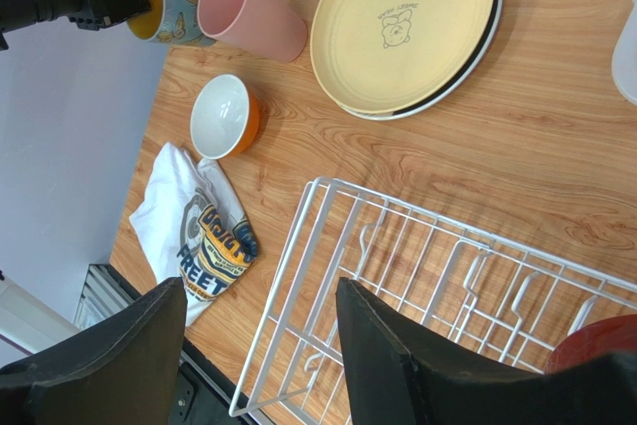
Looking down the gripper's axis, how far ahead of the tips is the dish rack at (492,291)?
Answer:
~13.0cm
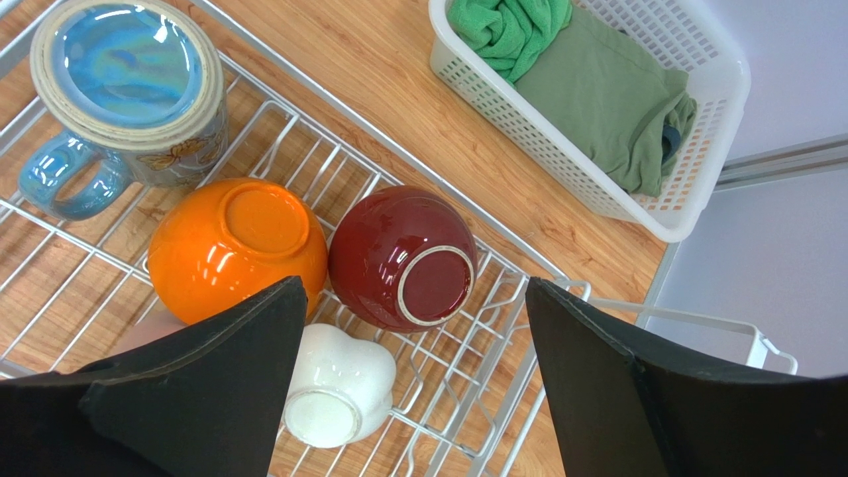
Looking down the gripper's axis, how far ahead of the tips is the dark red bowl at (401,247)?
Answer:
~9.5cm
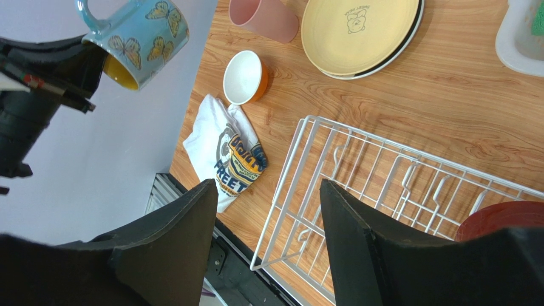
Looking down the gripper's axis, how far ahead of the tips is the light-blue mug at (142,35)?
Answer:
~24.9cm
